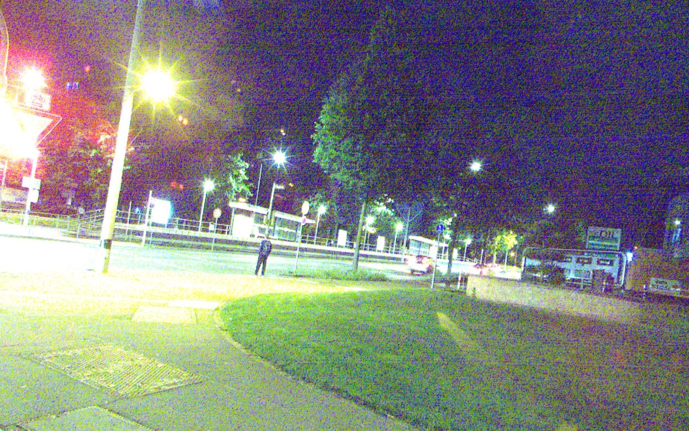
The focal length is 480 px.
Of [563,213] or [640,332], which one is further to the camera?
[563,213]

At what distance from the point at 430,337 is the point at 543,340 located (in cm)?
143

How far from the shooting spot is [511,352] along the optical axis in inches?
222

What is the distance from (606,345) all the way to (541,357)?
1.05 m

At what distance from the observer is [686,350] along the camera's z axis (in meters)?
5.95

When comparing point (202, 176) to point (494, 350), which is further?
point (202, 176)

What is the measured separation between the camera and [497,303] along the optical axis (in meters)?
7.59

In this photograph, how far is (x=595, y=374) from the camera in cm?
510

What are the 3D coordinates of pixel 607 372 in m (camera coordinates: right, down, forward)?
(2.89, 1.65, 5.11)

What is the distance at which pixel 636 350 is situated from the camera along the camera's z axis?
5752 mm

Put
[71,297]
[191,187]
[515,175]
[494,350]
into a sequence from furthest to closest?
[191,187], [515,175], [71,297], [494,350]

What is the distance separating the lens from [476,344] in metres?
5.89

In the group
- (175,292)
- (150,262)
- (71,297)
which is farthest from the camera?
(150,262)

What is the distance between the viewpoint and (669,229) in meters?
54.5

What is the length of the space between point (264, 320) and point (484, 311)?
3.42 metres

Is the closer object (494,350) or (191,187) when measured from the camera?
(494,350)

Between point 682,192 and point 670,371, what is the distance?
61.8 meters

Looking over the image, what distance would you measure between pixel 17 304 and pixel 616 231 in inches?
2504

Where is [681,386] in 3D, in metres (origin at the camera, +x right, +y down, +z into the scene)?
(3.54, 1.73, 4.88)

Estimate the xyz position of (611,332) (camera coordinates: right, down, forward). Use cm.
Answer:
(360, 152, 632)

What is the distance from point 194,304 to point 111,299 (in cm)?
152

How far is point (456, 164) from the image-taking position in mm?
36039

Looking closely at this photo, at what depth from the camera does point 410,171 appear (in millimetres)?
23606
